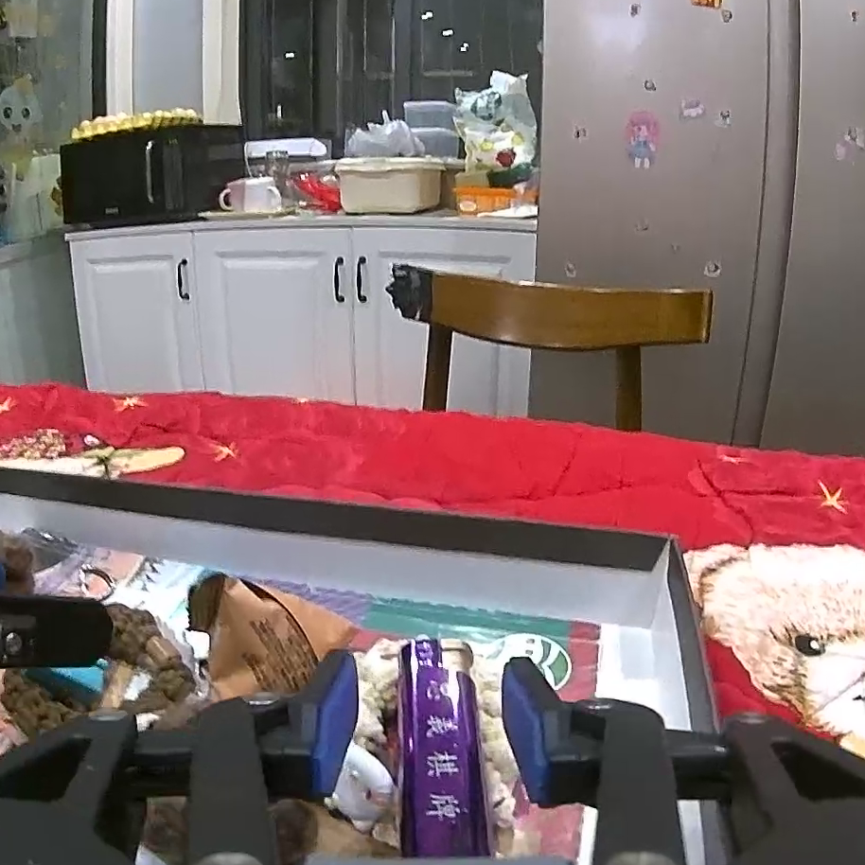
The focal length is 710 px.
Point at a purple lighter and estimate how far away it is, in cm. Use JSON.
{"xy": [442, 787], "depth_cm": 15.8}
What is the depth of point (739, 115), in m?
1.00
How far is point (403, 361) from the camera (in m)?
1.71
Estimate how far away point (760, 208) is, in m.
1.06
